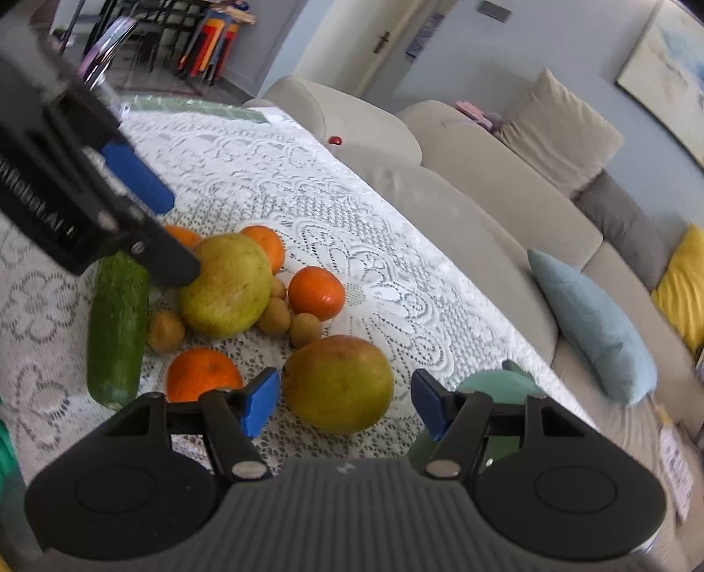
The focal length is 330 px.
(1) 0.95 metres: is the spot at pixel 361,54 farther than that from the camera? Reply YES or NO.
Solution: YES
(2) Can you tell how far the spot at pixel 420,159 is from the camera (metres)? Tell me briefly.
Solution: Around 1.217 metres.
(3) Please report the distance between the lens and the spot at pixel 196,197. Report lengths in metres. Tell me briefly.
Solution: About 0.313 metres.
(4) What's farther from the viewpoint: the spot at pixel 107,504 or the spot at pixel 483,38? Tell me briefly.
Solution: The spot at pixel 483,38.
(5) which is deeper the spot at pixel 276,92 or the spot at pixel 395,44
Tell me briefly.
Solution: Probably the spot at pixel 395,44.
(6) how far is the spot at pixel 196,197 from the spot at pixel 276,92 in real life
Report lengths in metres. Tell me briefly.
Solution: About 0.723 metres apart.
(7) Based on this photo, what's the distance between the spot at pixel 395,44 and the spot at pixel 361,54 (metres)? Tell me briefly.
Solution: Roughly 0.342 metres.
